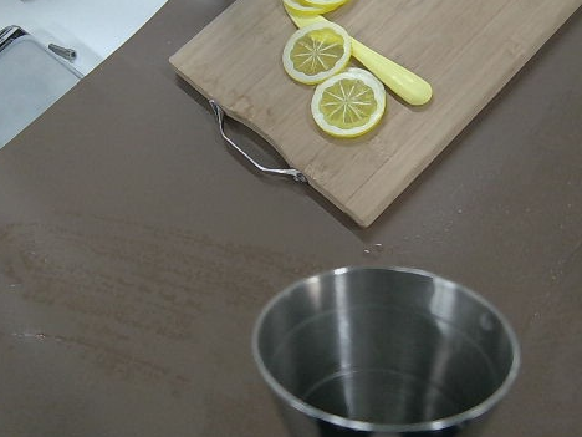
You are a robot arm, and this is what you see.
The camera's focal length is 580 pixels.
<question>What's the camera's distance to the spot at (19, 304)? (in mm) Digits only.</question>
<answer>466</answer>
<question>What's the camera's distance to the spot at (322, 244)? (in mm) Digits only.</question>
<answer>429</answer>
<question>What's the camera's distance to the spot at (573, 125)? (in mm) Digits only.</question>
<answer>421</answer>
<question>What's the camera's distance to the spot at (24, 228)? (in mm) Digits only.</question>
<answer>494</answer>
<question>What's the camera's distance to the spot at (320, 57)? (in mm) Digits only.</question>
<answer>466</answer>
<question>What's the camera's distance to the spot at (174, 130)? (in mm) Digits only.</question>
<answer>501</answer>
